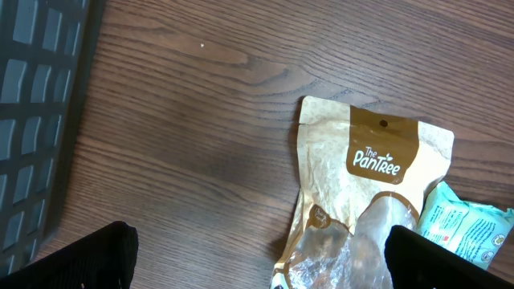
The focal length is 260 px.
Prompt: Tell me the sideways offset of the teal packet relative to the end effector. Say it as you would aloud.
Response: Right twenty centimetres

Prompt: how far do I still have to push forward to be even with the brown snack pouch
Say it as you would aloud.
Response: Thirteen centimetres

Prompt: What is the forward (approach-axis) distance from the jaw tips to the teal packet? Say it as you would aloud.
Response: Eleven centimetres

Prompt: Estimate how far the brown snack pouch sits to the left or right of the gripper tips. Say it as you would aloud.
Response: Right ten centimetres

